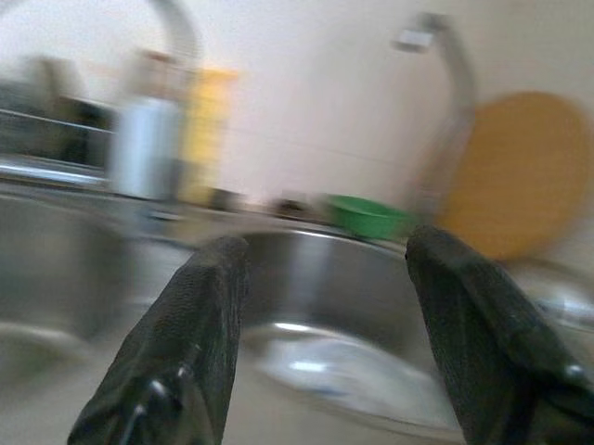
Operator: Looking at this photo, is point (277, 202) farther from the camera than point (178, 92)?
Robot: Yes
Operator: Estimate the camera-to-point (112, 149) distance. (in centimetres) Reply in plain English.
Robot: Point (112, 149) lies at roughly 46.6 centimetres from the camera.
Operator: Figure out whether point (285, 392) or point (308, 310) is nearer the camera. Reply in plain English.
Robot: Between point (308, 310) and point (285, 392), the one closer to the camera is point (285, 392).
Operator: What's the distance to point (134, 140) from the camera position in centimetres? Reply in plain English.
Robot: The estimated depth of point (134, 140) from the camera is 46.2 centimetres.
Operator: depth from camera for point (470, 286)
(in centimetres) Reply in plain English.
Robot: Point (470, 286) lies at roughly 6.7 centimetres from the camera.
